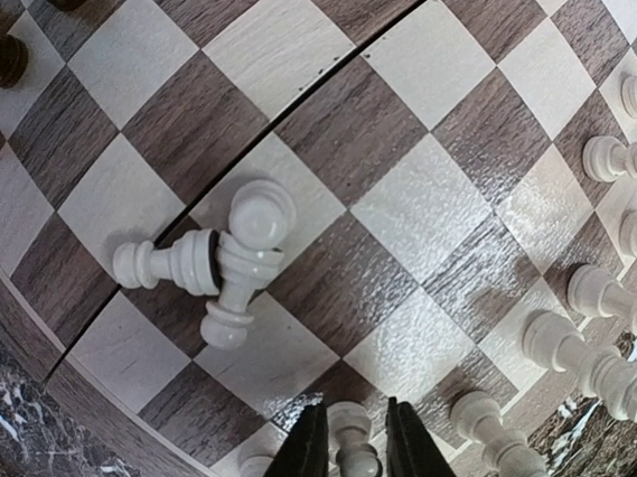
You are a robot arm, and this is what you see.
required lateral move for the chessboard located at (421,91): right
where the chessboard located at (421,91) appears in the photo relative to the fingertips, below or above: above
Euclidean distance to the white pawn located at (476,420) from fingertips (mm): 39
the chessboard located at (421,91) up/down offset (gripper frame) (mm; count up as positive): 77
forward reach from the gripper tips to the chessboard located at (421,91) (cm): 4
